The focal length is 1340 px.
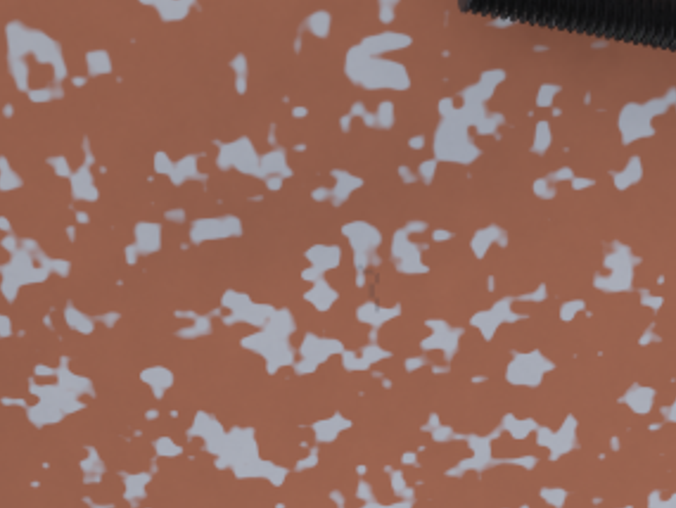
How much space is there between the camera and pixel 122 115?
0.151 meters

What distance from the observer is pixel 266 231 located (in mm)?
160

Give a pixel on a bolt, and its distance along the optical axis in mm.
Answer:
(653, 17), 140 mm

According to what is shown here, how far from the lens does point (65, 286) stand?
0.533ft

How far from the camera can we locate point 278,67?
0.489 ft

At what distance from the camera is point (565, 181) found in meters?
0.159

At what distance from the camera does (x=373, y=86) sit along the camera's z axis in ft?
0.495

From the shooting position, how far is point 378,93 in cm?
15.1
